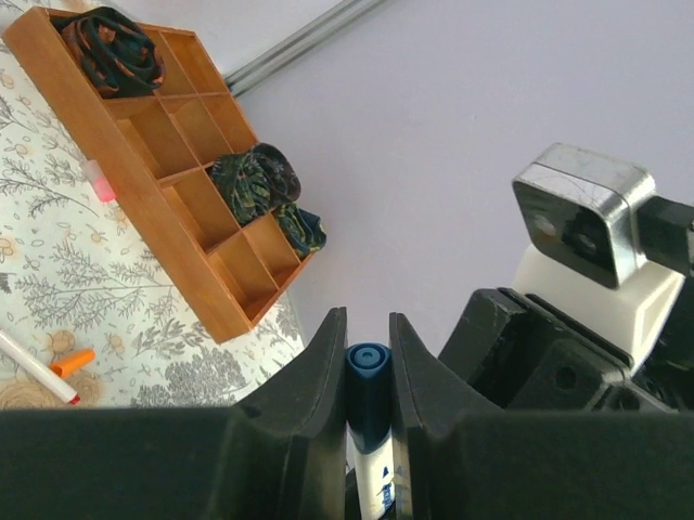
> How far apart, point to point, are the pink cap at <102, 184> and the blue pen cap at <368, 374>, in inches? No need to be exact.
About 17 in
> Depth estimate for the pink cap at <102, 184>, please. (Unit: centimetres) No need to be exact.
About 45 cm
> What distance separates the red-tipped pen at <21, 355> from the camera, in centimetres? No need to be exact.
About 33 cm
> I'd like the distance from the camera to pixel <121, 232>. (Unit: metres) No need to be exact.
About 0.46 m
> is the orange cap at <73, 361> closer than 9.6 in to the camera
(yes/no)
No
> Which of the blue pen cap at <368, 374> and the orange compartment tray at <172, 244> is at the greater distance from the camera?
The orange compartment tray
